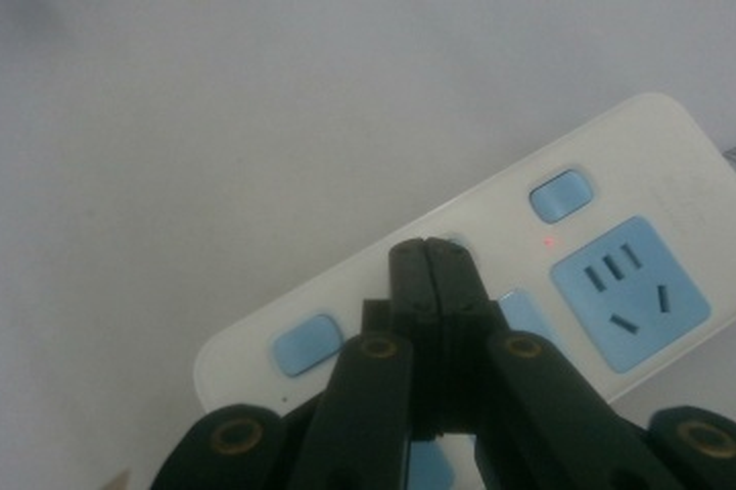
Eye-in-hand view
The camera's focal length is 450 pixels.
(1) Is the blue switch at (565,192) too wide to fit between the fingers when they open to 22mm?
(1) No
(2) Yes
Solution: 1
(2) In which direction, left or right, would the blue switch at (565,192) need to slide to be horizontally centred in this wrist-camera image?
(1) left
(2) right
Solution: 1
